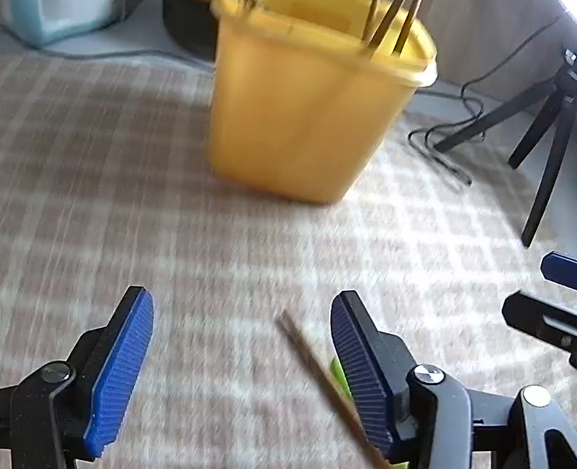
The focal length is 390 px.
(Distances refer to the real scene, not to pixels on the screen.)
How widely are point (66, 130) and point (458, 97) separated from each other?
0.54 m

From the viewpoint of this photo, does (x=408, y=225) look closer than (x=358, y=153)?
No

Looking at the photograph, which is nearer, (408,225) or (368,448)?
(368,448)

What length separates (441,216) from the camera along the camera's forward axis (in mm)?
352

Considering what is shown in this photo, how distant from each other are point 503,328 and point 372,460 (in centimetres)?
16.9

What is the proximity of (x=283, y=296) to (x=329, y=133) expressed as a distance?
109 millimetres

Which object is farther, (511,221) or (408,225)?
(511,221)

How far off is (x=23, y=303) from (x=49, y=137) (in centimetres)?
14.7

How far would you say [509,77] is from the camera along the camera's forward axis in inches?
22.12

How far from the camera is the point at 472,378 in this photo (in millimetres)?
259

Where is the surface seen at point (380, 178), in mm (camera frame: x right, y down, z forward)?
(86, -50, 355)

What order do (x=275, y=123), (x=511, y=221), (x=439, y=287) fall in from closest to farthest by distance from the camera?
(x=275, y=123), (x=439, y=287), (x=511, y=221)

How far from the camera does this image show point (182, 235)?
257 millimetres

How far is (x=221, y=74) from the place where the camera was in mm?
226

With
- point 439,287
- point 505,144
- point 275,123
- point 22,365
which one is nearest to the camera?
point 22,365

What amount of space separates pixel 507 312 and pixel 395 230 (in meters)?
0.16

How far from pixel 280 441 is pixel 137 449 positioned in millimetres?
78

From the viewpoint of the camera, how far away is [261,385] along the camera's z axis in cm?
21.6

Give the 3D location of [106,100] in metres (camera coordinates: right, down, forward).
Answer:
(-0.161, -0.119, 0.309)

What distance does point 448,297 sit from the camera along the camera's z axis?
11.68 inches

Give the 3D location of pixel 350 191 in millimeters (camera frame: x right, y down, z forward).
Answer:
(54, -36, 332)

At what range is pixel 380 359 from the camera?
0.09 metres

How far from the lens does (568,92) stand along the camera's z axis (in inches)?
11.59
